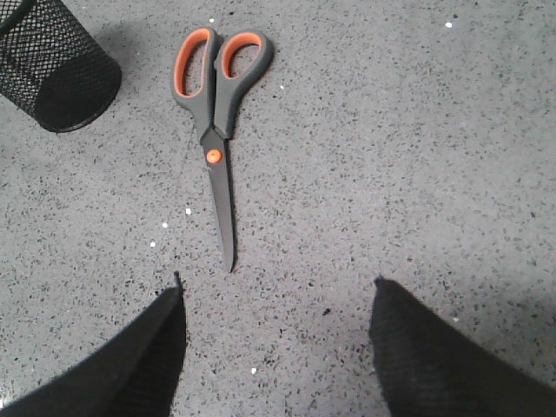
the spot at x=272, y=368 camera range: 23 centimeters
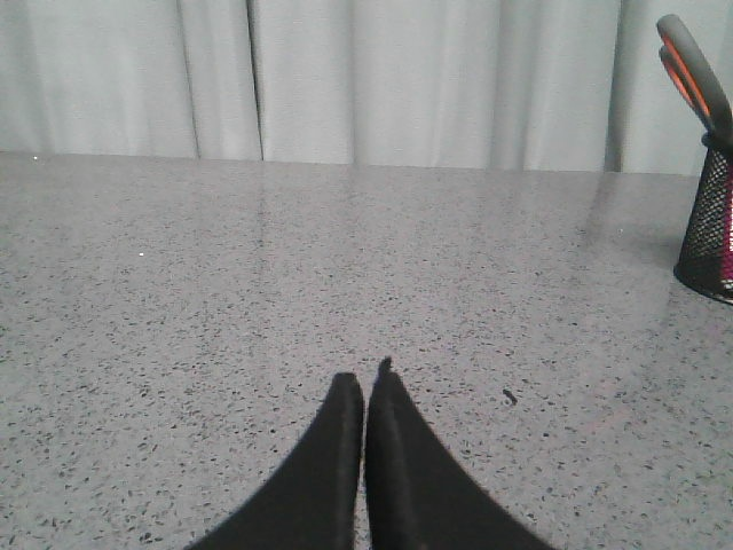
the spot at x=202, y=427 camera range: 24 centimeters
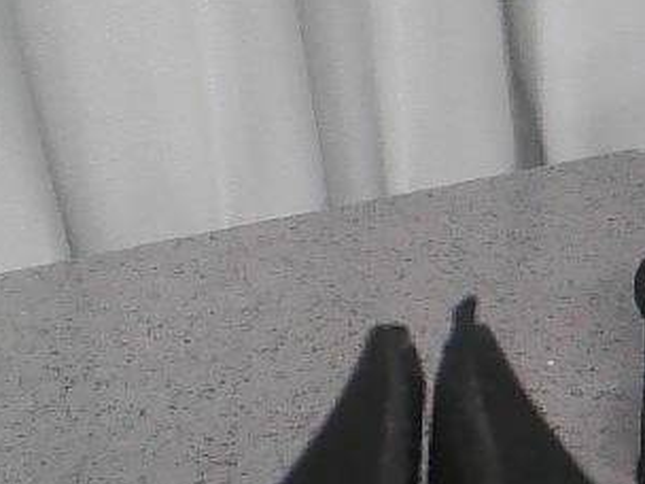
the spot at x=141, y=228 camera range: 68 centimeters
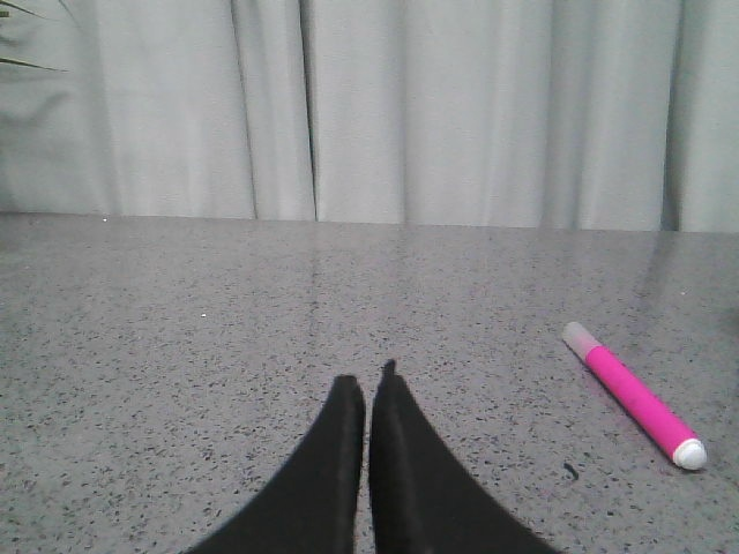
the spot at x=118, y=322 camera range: 40 centimeters
